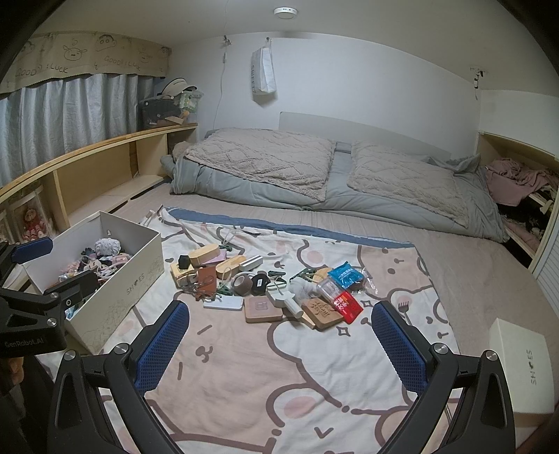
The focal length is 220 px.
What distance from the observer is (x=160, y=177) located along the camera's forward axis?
103.5 cm

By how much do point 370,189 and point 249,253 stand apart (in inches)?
25.33

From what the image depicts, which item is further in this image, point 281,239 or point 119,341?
point 281,239

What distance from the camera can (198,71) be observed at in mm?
1022

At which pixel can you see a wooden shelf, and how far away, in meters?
(105, 154), 0.778 meters

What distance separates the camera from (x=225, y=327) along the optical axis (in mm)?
380

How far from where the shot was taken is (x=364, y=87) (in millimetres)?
975

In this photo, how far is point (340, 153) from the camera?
3.647ft

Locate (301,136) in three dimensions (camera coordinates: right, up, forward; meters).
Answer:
(0.111, 0.572, 1.092)

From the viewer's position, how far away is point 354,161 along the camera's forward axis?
1.022 m

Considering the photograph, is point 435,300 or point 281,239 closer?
point 435,300

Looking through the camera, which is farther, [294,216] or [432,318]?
[294,216]

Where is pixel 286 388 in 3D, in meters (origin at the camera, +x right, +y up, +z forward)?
(0.008, -0.234, 0.280)

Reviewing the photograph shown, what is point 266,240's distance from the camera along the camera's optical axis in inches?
24.67

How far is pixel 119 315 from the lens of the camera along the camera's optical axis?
328 mm

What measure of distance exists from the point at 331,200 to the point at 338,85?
74.9 centimetres

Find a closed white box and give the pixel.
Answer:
[517,370]

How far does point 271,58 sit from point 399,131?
2.929 feet

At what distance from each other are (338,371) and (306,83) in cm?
134.8
